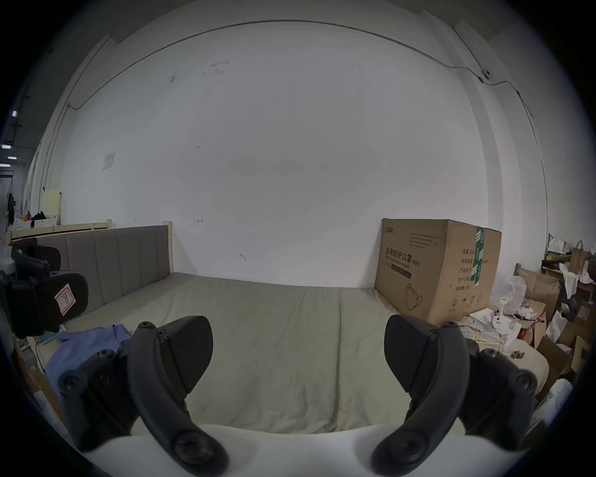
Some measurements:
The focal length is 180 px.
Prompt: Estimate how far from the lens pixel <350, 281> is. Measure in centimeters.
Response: 115.6

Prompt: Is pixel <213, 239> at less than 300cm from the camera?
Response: yes

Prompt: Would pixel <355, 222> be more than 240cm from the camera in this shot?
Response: no

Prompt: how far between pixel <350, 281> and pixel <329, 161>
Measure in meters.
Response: 0.819

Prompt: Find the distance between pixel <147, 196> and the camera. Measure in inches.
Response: 42.1

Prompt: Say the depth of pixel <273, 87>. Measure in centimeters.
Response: 100.2

